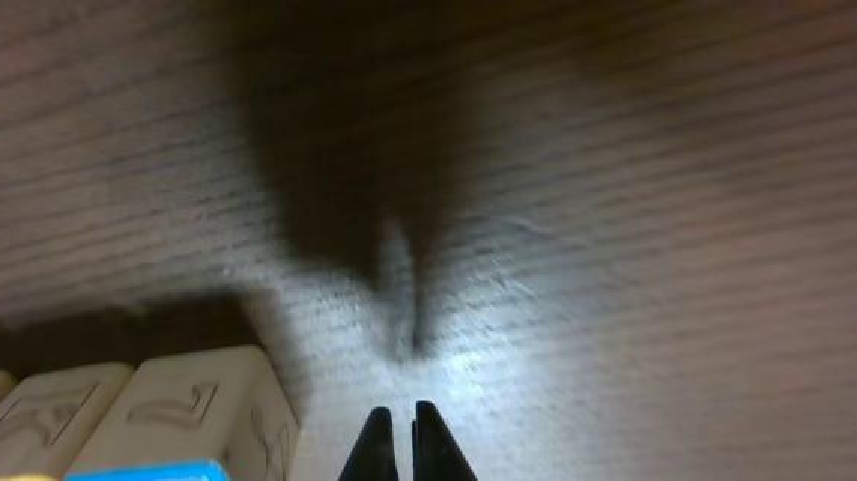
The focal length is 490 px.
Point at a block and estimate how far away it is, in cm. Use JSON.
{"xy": [199, 411], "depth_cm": 9.1}
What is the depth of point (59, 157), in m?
0.09
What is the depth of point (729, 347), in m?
0.10
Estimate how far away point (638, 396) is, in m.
0.11
